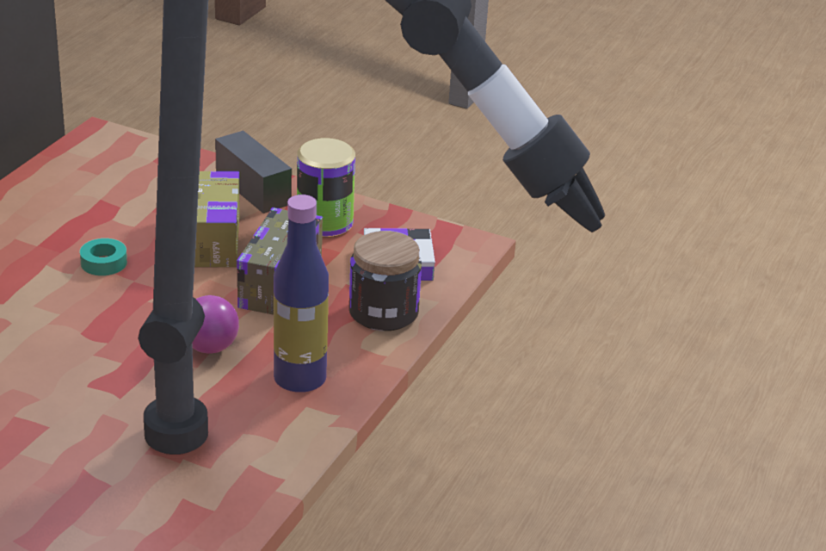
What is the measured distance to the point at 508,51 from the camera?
4.00m

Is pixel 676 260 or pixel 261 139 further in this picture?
pixel 261 139

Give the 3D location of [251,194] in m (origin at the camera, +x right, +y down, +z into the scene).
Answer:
(-0.214, -0.108, 2.127)

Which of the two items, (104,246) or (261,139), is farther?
(261,139)

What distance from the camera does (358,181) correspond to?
3.43 meters

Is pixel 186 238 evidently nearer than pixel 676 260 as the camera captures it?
Yes

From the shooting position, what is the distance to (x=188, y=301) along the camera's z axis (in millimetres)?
1617

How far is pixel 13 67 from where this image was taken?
2.21m

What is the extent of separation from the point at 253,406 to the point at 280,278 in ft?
0.50

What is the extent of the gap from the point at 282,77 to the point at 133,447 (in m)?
2.21

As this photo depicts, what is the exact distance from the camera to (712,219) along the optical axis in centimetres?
336.5

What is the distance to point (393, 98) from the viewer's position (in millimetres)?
3753

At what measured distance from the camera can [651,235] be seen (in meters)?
3.30

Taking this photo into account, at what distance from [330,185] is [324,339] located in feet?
1.00

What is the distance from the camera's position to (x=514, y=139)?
4.688ft

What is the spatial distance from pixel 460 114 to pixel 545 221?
0.48 m

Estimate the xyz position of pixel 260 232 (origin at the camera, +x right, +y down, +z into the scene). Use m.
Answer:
(-0.185, -0.053, 1.950)
